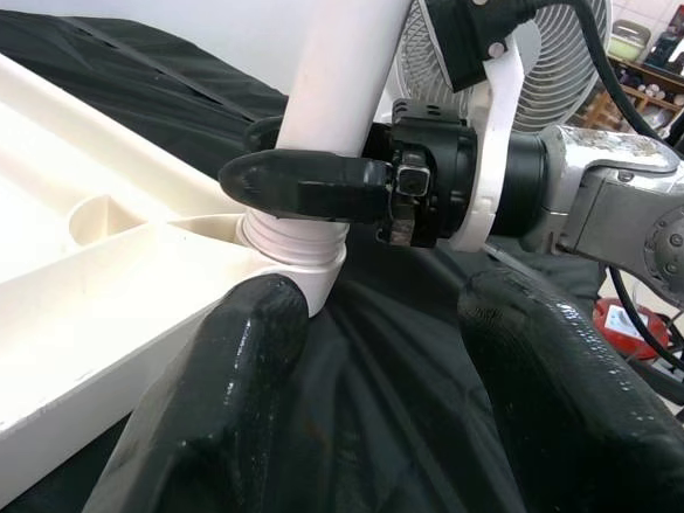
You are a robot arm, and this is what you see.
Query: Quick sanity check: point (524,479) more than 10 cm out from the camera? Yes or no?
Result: No.
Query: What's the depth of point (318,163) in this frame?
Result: About 18.1 cm.
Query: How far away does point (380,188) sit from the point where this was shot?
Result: About 18.3 cm.
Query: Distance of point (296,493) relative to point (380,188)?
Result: About 11.1 cm.
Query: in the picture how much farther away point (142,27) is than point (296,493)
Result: About 42.2 cm.
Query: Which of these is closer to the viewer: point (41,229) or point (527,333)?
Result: Point (527,333).
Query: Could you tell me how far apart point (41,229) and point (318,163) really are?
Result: About 13.2 cm.
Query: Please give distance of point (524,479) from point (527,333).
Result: About 2.2 cm.
